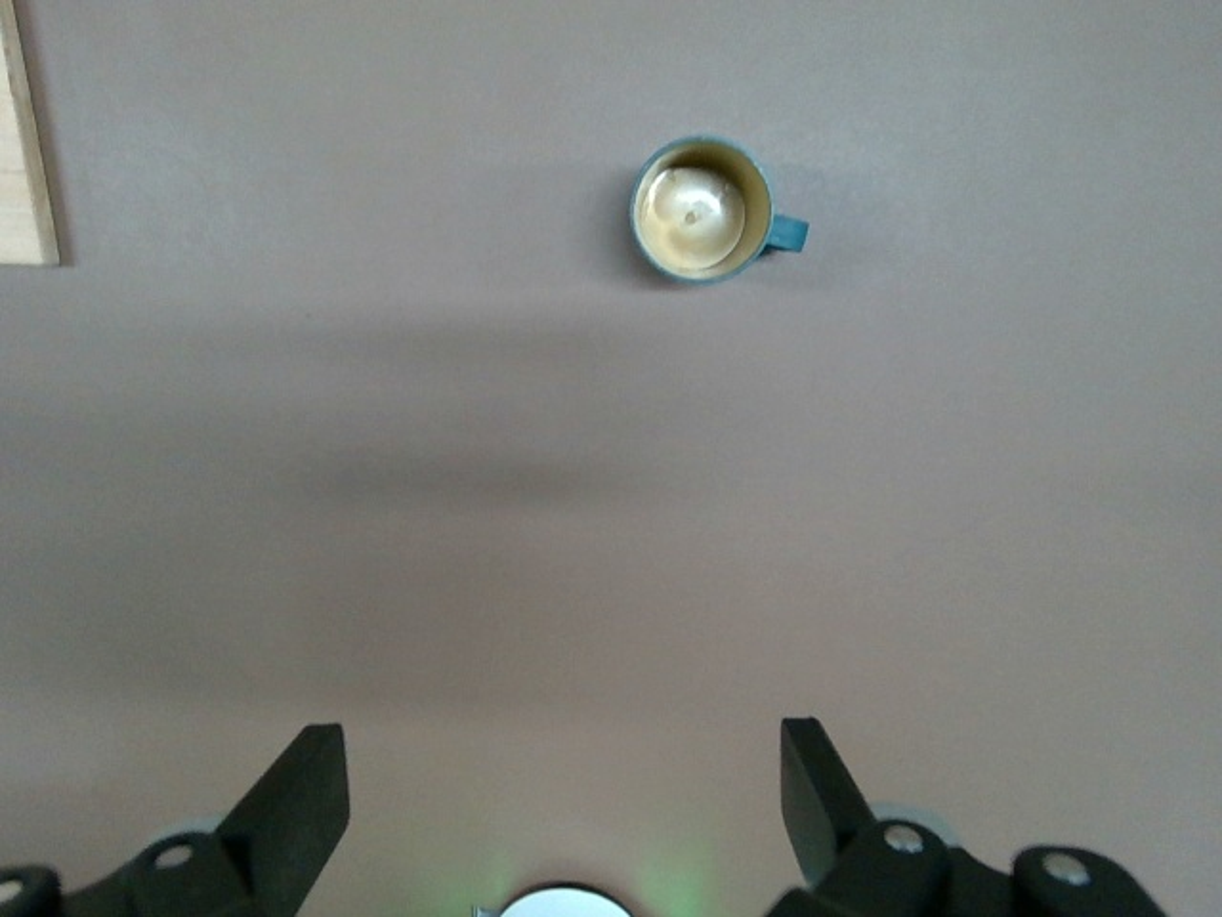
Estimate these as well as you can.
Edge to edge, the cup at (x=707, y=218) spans 9.6 centimetres.
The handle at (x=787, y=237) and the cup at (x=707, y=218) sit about 5.8 centimetres from each other.
